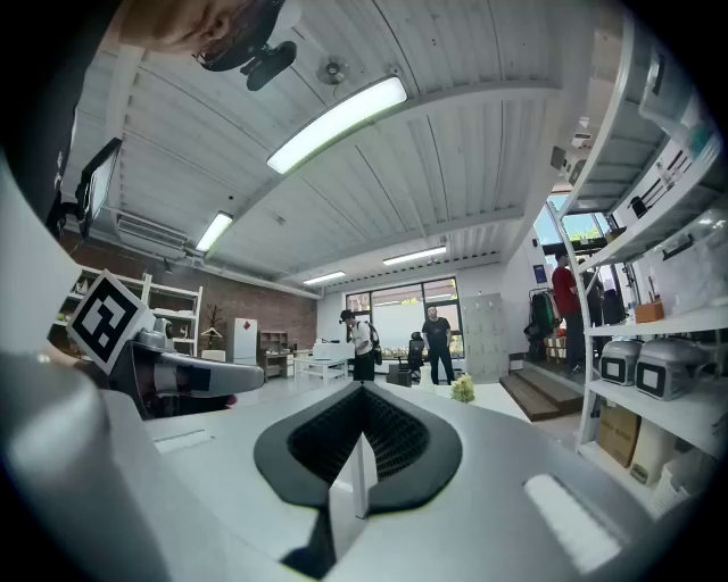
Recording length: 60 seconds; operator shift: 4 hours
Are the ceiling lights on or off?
The ceiling lights are on.
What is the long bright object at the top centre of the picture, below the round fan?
A ceiling light
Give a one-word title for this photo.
Workshop
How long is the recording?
The recording is 60 seconds long.
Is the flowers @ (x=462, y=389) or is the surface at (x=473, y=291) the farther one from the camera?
surface at (x=473, y=291)
